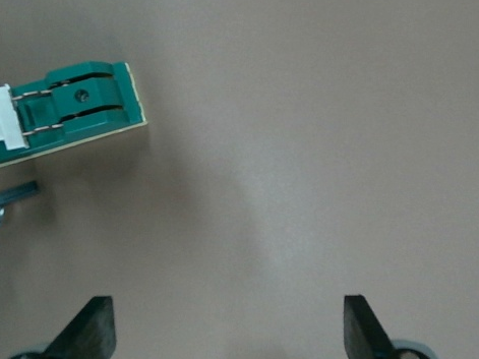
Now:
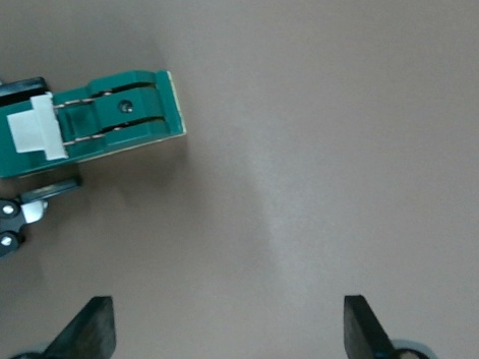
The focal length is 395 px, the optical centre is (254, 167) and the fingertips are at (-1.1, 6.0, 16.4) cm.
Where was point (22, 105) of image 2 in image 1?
out of view
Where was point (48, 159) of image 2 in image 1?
[8, 149]
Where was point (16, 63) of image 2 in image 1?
out of view
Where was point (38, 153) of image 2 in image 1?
out of view
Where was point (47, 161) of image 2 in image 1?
[8, 151]
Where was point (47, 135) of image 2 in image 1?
[6, 126]
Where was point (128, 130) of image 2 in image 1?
[85, 119]
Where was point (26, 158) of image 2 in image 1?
out of view
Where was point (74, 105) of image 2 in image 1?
[33, 97]
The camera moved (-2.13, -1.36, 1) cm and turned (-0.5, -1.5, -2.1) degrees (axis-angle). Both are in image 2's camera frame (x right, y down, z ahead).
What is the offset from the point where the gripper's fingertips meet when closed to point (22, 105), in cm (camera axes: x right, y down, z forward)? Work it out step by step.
Match in image 1: out of view, so can't triangulate
Depth ≈ 24.4 cm
Right of the camera ≈ -14.5 cm
Down from the camera ≈ -3.9 cm
Offset = (right, down, depth) - fingertips = (-14.5, -3.9, 24.4) - (-1.1, 6.0, 16.4) = (-13.4, -9.9, 8.0) cm
Between the fingers? no
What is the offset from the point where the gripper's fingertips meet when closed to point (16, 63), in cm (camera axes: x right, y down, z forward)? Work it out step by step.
Match in image 1: out of view, so can't triangulate
Depth ≈ 27.1 cm
Right of the camera ≈ -16.5 cm
Down from the camera ≈ -7.2 cm
Offset = (right, down, depth) - fingertips = (-16.5, -7.2, 27.1) - (-1.1, 6.0, 16.4) = (-15.4, -13.2, 10.7) cm
Between the fingers? no
